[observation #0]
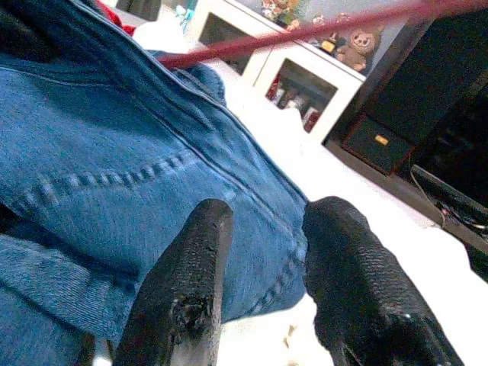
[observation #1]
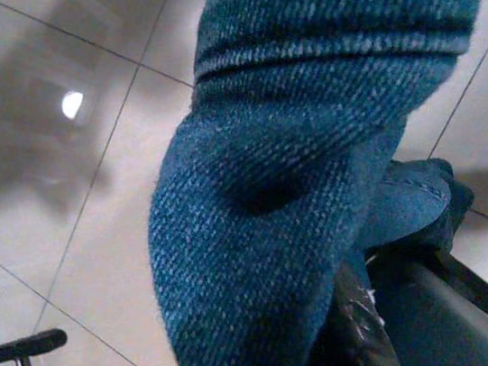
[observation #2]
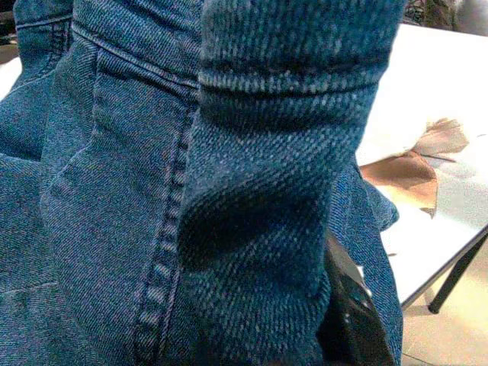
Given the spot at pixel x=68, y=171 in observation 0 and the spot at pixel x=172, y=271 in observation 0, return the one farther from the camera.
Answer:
spot at pixel x=68, y=171 in observation 0
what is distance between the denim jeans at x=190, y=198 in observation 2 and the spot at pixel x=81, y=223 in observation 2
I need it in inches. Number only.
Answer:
2.0
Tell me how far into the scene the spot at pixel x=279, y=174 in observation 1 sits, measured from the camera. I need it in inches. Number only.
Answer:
2.2
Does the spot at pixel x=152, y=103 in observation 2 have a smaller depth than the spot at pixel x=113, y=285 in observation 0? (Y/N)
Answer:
Y
